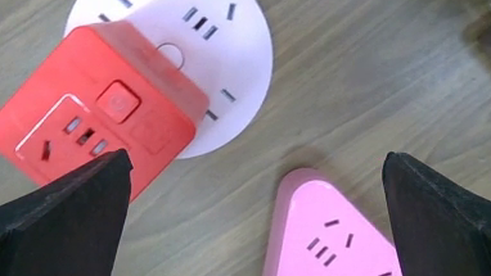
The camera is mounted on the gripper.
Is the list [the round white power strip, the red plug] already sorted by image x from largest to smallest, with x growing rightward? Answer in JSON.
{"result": "yes"}

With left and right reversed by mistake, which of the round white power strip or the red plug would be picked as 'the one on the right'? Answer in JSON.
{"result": "the red plug"}

